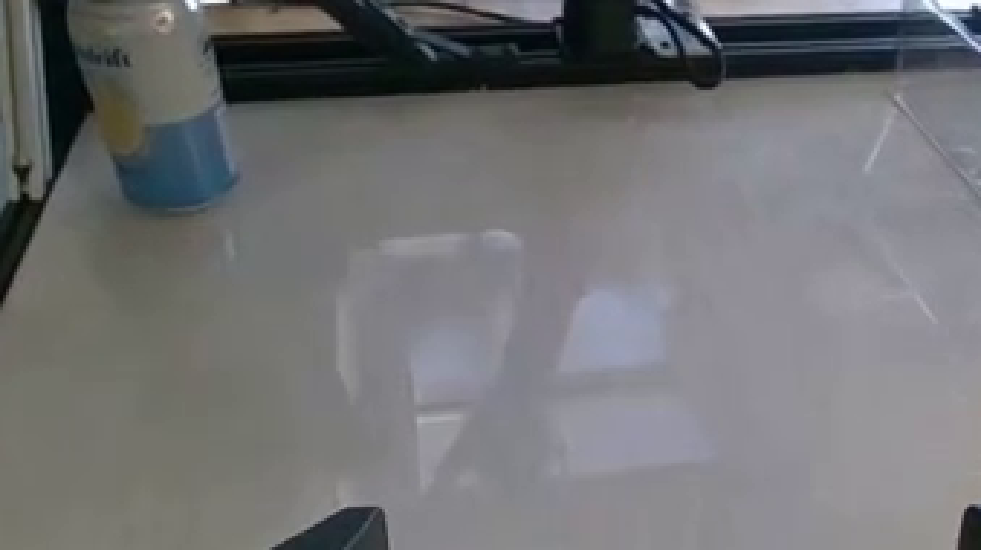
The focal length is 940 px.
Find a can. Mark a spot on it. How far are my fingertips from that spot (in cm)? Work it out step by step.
Where the fingertips would meet: pixel (688, 543), depth ≈ 10.9 cm
Can: pixel (131, 18), depth ≈ 46.3 cm
Forward = object depth - fingertip depth = 46.3 - 10.9 = 35.4 cm
Right of the fingertips ≈ -24.2 cm
Down from the fingertips ≈ -19.9 cm
Distance = √(forward² + right² + down²) = √(35.4² + (-24.2)² + (-19.9)²) = 47.3 cm
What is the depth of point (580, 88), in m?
0.681
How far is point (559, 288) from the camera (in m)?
0.505
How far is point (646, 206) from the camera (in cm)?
56.8
